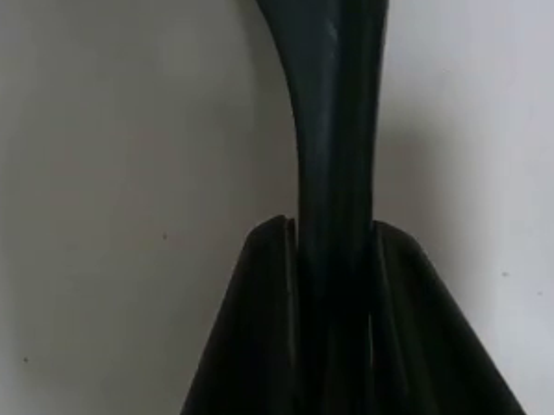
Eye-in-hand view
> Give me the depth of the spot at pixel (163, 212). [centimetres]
13.8 centimetres
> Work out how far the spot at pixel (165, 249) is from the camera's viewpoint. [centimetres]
13.9 centimetres
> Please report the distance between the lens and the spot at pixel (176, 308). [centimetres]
13.9 centimetres
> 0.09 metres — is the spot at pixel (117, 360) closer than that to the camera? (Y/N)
N
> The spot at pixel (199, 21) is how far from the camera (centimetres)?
13.8 centimetres
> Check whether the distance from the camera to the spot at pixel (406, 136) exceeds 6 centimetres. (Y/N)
Y
